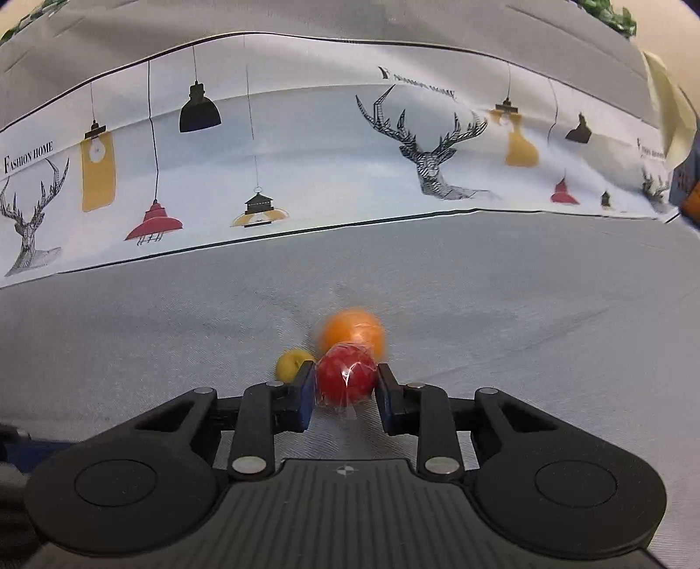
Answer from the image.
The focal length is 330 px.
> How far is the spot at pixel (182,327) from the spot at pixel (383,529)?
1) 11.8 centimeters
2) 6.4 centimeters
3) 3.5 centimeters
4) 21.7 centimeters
4)
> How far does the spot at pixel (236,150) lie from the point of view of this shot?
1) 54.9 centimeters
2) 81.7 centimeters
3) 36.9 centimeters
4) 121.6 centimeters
3)
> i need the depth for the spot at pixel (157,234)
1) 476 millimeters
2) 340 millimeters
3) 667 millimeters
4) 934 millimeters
2)
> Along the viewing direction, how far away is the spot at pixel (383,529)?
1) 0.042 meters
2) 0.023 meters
1)
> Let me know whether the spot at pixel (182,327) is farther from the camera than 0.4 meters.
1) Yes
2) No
2)
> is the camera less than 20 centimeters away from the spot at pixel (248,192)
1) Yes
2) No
2)
